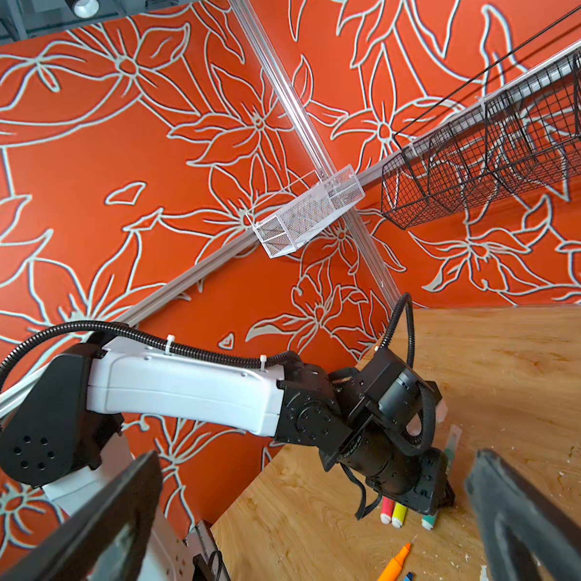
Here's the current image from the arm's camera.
1. how much do i slide the jaws over and up or down so they're lined up on the orange pen near column 403, row 553
[a] left 11.3 cm and up 38.9 cm [b] right 11.3 cm and up 38.9 cm [c] right 11.3 cm and down 38.9 cm [d] left 11.3 cm and down 38.9 cm
[c] right 11.3 cm and down 38.9 cm
2. What's the approach distance from the fingertips to the orange pen near column 403, row 553?
[a] 7.2 cm [b] 16.1 cm [c] 4.8 cm [d] 10.8 cm
[b] 16.1 cm
